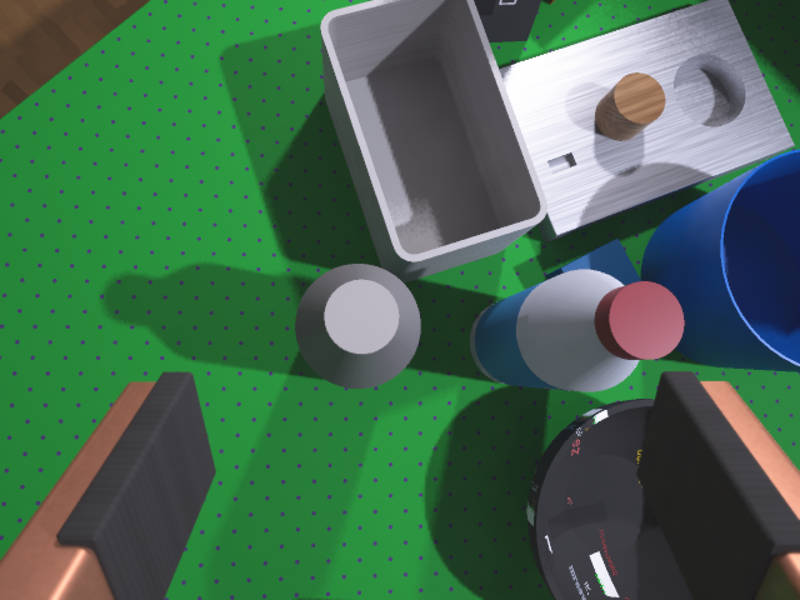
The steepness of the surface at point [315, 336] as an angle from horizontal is 61 deg.
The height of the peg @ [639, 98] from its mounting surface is 28 mm.
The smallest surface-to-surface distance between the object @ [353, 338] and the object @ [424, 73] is 15 mm.
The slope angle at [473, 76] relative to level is 90 deg.
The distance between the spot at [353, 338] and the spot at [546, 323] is 90 mm.
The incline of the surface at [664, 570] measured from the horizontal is 42 deg.
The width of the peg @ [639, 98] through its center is 35 mm.
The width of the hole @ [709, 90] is 55 mm.
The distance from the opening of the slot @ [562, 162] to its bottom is 5 mm.
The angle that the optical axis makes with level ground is 81 deg.
